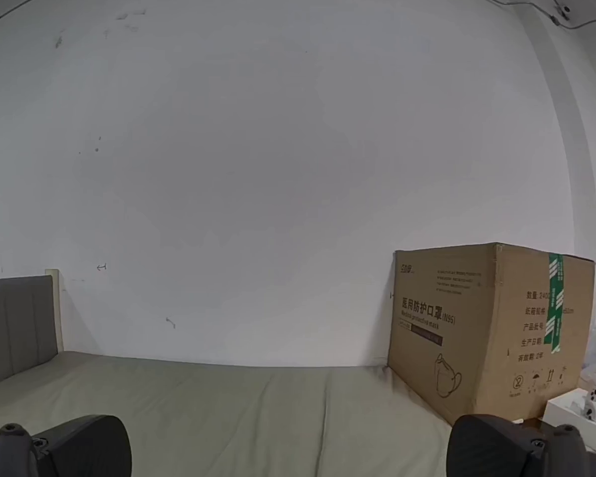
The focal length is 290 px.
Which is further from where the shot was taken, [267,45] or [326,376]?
[267,45]

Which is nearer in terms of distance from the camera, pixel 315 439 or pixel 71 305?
pixel 315 439

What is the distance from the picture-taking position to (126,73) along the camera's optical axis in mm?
1126

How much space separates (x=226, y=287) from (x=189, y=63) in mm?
1071

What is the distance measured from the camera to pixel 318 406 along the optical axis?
720 millimetres

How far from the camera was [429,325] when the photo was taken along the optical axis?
0.838 m

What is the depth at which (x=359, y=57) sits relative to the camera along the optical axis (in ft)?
4.059

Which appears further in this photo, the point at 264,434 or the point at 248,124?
the point at 248,124

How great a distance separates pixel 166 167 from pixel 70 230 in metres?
0.543

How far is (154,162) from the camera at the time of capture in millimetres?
1104

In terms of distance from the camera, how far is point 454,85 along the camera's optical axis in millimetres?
1277

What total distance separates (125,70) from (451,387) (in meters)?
1.878

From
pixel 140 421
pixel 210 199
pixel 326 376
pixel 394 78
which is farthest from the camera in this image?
pixel 394 78

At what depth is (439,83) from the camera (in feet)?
4.160

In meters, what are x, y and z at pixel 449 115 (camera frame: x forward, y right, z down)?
(1.259, 0.761, -0.649)

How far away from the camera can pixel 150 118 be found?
1.119 meters

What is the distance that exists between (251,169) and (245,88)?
39.8cm

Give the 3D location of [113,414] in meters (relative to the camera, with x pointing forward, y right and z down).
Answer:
(0.542, -0.486, 0.442)

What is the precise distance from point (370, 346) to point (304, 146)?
2.908 feet

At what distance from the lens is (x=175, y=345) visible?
1.043 m

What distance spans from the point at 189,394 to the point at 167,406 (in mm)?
105

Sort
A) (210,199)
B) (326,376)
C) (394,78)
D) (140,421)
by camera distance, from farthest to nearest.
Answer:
(394,78), (210,199), (326,376), (140,421)

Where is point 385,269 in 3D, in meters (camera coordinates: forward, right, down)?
(1.169, 0.371, 0.124)
